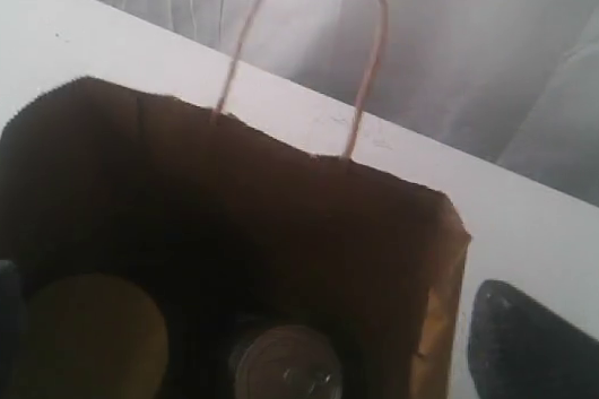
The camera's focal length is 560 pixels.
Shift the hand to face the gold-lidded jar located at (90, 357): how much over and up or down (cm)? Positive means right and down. -8.0, +11.8
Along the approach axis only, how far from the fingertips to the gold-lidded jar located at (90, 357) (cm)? 12.9
